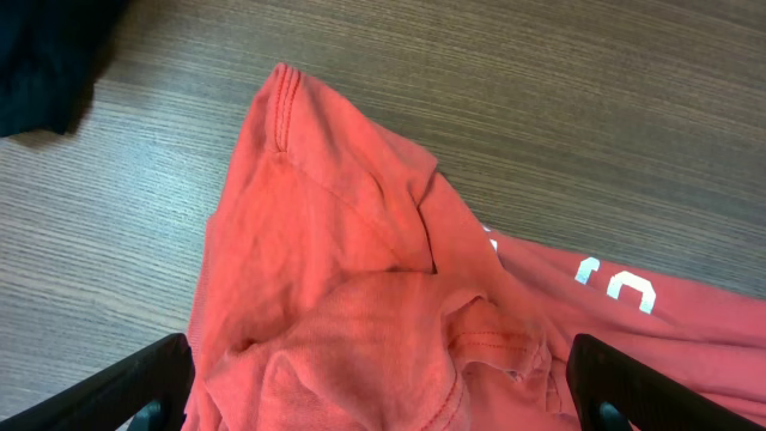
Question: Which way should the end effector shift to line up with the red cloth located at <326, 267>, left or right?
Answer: left

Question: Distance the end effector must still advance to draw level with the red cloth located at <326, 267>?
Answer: 8.5 centimeters

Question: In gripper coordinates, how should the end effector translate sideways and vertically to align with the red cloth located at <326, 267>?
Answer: left 2.7 centimeters, down 3.1 centimeters

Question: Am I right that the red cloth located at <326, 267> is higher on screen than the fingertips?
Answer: yes

